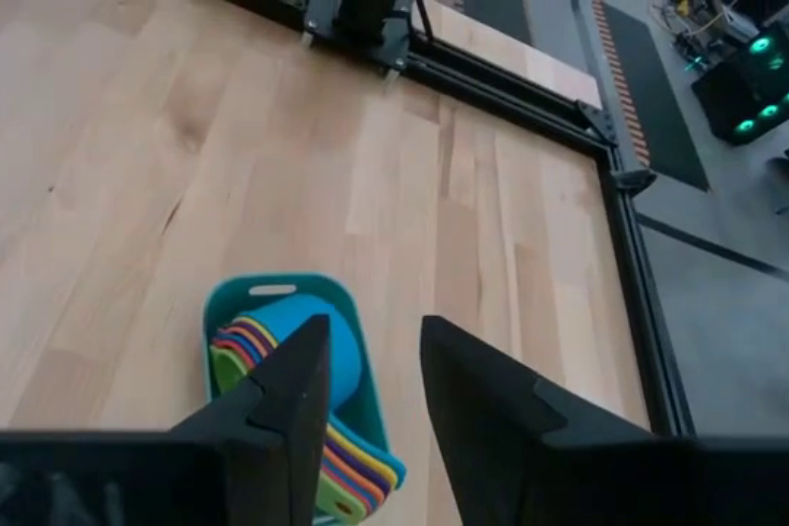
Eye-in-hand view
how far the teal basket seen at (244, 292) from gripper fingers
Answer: 8.8 in
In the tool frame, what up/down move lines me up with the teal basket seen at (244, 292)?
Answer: down by 3.0 in
